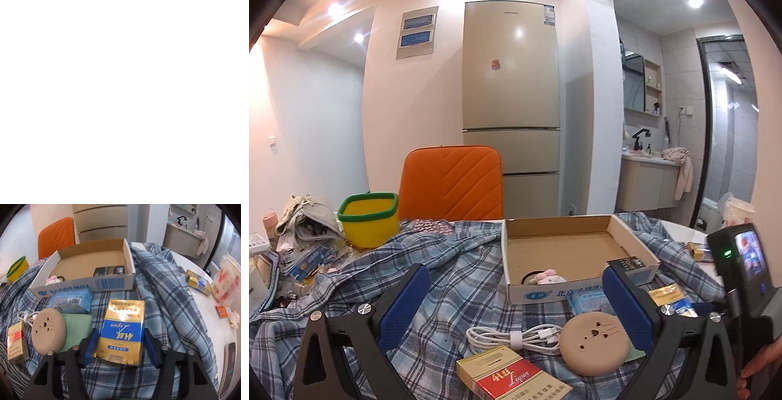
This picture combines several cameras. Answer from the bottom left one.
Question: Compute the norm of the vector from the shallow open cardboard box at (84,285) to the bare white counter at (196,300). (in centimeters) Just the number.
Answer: 24

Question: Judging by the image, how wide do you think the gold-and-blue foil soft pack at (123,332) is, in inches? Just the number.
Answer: 2

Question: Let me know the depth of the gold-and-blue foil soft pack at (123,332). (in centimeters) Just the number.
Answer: 10

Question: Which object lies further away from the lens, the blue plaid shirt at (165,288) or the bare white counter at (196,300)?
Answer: bare white counter

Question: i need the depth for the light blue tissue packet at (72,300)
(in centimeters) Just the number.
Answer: 13

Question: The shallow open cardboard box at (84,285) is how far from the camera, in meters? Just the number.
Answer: 0.15

